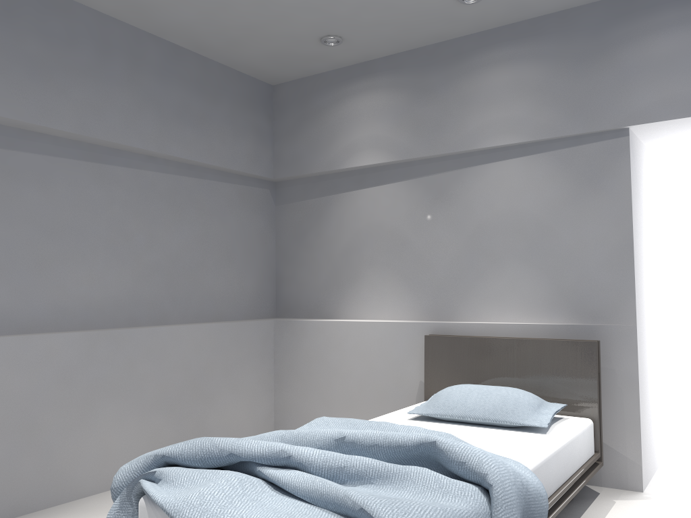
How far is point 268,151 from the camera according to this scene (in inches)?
185

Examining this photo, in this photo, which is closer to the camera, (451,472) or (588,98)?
(451,472)

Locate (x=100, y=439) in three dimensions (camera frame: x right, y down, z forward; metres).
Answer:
(-1.37, 1.01, 3.35)

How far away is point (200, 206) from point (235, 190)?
0.38 meters

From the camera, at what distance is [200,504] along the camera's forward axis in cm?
176

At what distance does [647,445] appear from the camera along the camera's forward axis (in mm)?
3396

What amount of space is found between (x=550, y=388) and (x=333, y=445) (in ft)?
5.22

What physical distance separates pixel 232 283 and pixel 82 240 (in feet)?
3.98

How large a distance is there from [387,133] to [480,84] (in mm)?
708

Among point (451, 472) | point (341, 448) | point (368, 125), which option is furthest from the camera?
point (368, 125)

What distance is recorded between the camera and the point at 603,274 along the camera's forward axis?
339 cm

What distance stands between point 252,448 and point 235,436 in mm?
2181

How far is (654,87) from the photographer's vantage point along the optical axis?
3.25 metres

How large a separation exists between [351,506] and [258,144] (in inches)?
133

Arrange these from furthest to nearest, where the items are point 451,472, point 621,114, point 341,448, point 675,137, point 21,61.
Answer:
point 675,137, point 621,114, point 21,61, point 341,448, point 451,472

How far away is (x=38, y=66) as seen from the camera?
316cm

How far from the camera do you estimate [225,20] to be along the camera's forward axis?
362 centimetres

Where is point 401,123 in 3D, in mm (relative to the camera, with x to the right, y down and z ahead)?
(386, -933, 4105)

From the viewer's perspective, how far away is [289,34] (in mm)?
3826

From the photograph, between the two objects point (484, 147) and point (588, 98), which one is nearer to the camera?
point (588, 98)

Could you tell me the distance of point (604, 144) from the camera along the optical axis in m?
3.41

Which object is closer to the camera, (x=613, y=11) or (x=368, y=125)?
(x=613, y=11)

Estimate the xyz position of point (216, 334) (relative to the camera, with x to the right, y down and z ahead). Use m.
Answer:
(-0.87, 0.51, 4.02)
